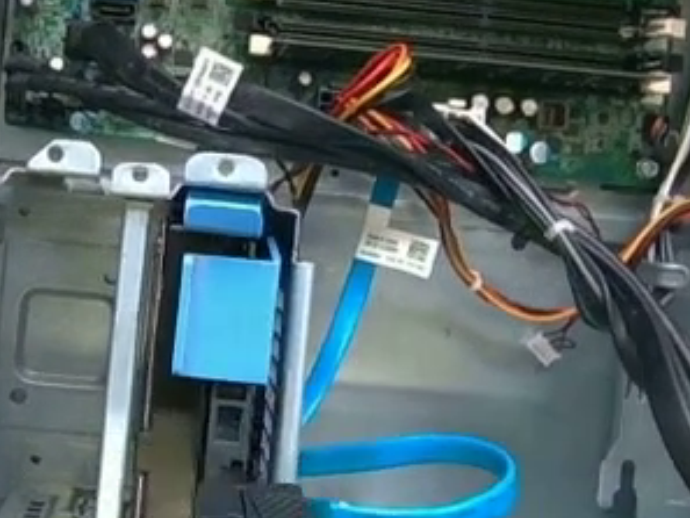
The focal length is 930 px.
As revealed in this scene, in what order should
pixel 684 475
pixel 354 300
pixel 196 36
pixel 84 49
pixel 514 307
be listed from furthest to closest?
pixel 514 307 → pixel 196 36 → pixel 354 300 → pixel 84 49 → pixel 684 475

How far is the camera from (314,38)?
32.6cm

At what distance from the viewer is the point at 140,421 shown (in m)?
0.20

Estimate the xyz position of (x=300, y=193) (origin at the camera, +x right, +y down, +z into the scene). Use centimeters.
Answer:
(-1.4, -2.1, 29.1)

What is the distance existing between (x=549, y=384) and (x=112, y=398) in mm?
222

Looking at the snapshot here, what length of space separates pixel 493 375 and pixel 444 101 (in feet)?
0.36

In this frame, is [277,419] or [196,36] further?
[196,36]

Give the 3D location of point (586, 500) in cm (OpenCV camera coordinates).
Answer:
(9.1, 9.2, 38.5)

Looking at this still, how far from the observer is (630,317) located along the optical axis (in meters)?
0.29

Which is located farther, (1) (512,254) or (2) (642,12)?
(1) (512,254)

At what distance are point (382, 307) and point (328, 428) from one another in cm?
5.1

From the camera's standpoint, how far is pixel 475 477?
376mm

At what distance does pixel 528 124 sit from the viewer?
1.147ft

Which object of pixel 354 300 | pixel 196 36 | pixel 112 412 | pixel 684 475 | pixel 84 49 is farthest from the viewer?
pixel 196 36

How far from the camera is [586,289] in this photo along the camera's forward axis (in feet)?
0.95

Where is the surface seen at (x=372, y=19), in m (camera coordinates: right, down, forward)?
(0.010, -0.087, 0.334)

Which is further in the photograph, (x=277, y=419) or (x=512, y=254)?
(x=512, y=254)

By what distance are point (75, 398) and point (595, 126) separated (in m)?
0.22

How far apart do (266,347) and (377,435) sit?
0.595 feet

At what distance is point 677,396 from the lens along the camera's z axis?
0.26 metres

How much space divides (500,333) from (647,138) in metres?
0.09

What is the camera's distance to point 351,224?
357 mm

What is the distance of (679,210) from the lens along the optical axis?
34.0 cm
